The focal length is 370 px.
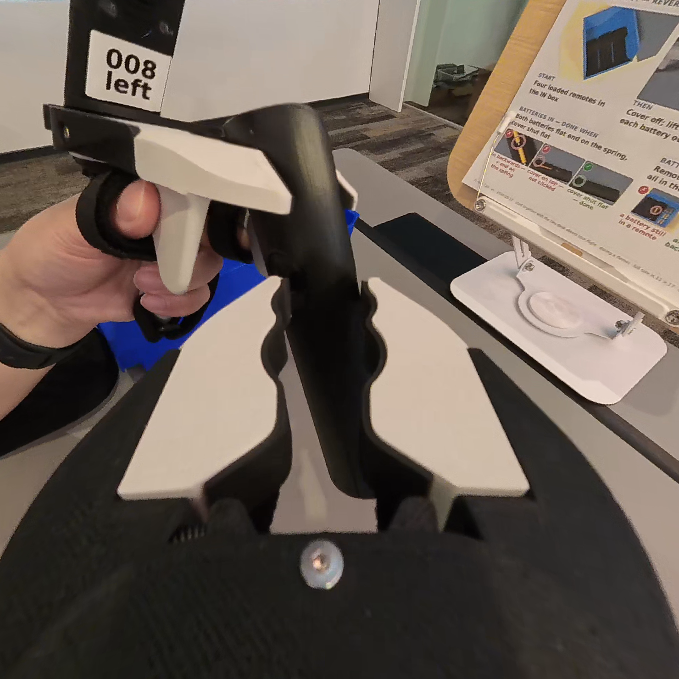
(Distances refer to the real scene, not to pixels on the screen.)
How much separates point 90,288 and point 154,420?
0.499 ft

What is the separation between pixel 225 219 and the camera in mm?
177

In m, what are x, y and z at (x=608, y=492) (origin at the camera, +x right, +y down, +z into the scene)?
(0.045, 0.025, 0.067)

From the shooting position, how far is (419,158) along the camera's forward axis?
248.5 cm

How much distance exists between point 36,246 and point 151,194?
0.081 meters

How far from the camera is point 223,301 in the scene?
1.233 feet

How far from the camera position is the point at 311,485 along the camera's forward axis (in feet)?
1.095

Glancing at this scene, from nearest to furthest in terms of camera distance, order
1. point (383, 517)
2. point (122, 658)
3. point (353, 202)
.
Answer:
point (122, 658), point (353, 202), point (383, 517)

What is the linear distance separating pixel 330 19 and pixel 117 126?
344.4cm

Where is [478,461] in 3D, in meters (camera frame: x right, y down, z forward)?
(0.025, 0.022, 0.071)

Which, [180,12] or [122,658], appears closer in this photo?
[122,658]

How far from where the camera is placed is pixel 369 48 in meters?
2.937

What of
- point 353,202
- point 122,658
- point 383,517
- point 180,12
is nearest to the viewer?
point 122,658

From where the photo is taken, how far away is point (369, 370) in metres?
0.111

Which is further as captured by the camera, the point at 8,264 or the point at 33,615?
the point at 8,264

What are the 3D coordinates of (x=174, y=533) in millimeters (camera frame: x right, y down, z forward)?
(-26, 30, 61)

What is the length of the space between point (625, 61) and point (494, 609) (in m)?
0.418

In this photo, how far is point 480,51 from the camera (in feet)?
12.039

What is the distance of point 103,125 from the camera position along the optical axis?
0.379ft

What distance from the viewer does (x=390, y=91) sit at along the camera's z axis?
3.034 meters

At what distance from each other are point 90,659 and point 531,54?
479 mm

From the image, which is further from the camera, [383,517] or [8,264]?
[383,517]

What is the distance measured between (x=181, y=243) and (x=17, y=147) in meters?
2.885
